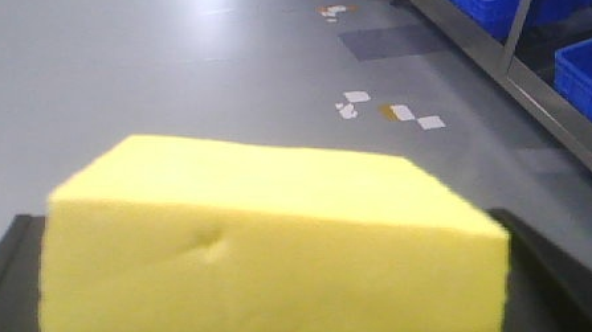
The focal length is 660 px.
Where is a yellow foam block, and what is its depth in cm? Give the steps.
Pixel: (224, 279)
Endpoints: (41, 277), (505, 277)
Span in the image = 505 − 41 = 464 px
Real span ≈ 5.4 cm
Distance from the camera = focal length × real span ÷ span in the image = 660 × 5.4 ÷ 464 = 7.7 cm
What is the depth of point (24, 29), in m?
2.059
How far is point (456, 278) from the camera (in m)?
0.077
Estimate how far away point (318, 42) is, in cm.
208.9
